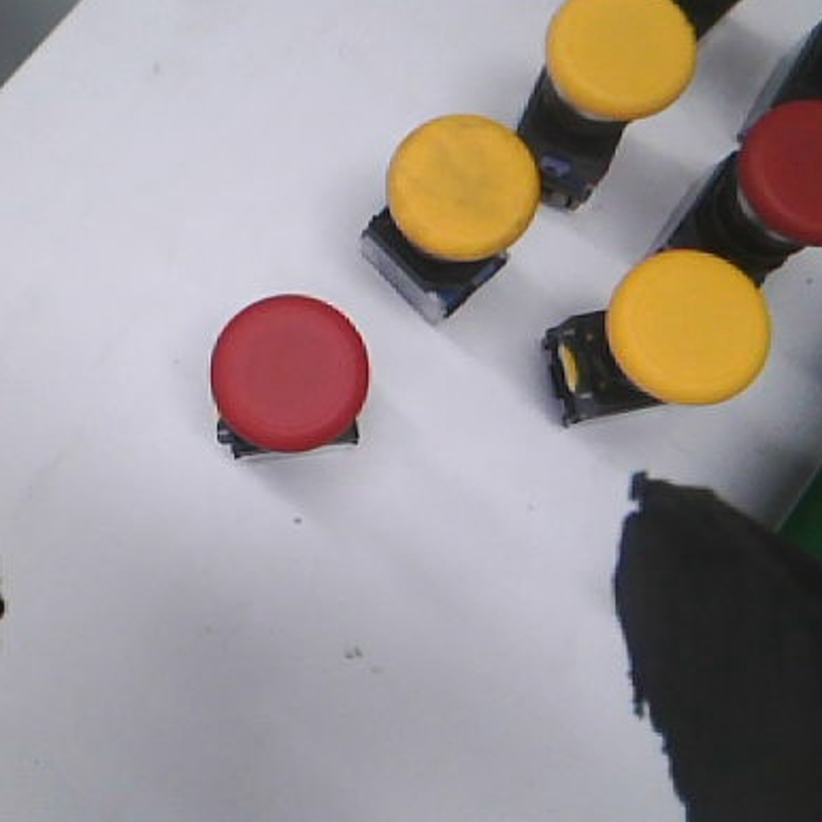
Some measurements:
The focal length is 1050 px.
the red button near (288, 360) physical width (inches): 1.5
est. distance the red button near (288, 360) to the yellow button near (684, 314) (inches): 3.8
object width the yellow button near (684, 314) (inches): 1.5
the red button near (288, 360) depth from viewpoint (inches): 9.9
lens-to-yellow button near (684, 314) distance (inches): 10.0
